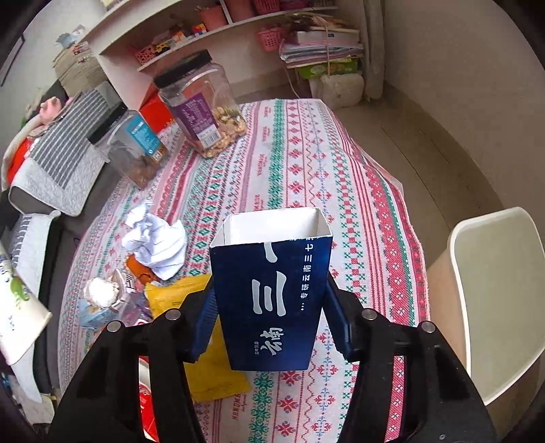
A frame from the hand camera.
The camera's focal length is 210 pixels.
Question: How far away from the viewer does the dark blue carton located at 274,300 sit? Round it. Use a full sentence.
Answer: The z-distance from the camera to the dark blue carton located at 274,300 is 10 centimetres.

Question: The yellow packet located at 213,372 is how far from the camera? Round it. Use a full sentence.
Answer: The distance between the lens and the yellow packet located at 213,372 is 15 centimetres.

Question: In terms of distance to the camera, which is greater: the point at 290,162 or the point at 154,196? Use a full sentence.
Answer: From the camera's viewpoint, the farther of the point at 290,162 and the point at 154,196 is the point at 154,196.

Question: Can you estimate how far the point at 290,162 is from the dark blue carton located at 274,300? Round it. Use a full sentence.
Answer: distance from the dark blue carton located at 274,300 to the point at 290,162 is roughly 21 centimetres

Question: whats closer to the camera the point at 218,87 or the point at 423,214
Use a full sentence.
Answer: Between the point at 218,87 and the point at 423,214, the one closer to the camera is the point at 218,87.

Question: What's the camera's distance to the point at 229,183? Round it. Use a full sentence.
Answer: From the lens, the point at 229,183 is about 28 centimetres away.

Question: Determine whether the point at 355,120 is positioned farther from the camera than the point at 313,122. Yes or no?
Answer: yes

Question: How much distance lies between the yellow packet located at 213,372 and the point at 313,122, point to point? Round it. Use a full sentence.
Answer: Going straight from the yellow packet located at 213,372 to the point at 313,122 covers 36 centimetres.

